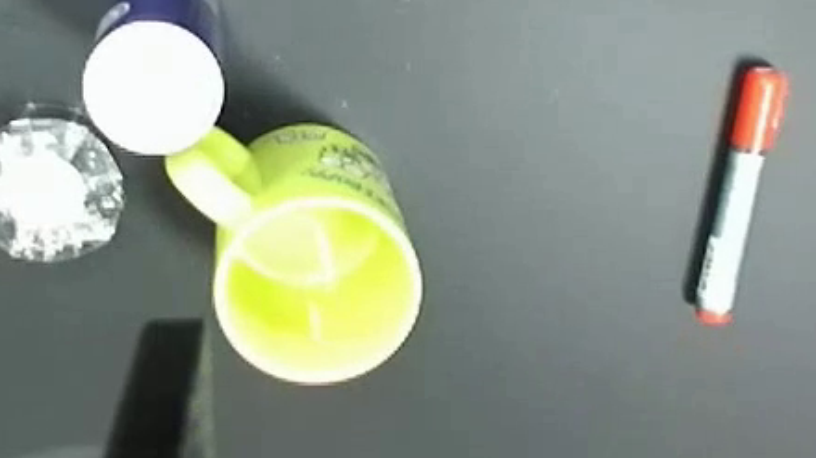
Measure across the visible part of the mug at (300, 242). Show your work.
True size: about 11.7 cm
Edges: (264, 136), (348, 379)
Size in the image = sqrt((348 - 264)^2 + (379 - 136)^2) = 257 px
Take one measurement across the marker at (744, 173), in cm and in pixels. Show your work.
True size: about 13.2 cm
Edges: (711, 323), (768, 67)
Size in the image = sqrt((768 - 711)^2 + (323 - 67)^2) = 262 px
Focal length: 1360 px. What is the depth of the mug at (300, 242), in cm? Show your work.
Distance = focal length * true size / size in the image = 1360 * 11.7 / 257 = 61.9 cm
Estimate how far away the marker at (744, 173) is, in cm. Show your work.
Distance = focal length * true size / size in the image = 1360 * 13.2 / 262 = 68.5 cm
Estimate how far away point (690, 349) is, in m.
0.706
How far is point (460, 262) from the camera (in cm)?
67.5
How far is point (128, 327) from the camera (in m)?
0.675
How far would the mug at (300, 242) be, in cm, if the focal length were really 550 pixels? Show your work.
Distance = focal length * true size / size in the image = 550 * 11.7 / 257 = 25.0 cm
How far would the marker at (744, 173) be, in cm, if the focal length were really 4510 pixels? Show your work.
Distance = focal length * true size / size in the image = 4510 * 13.2 / 262 = 227.2 cm
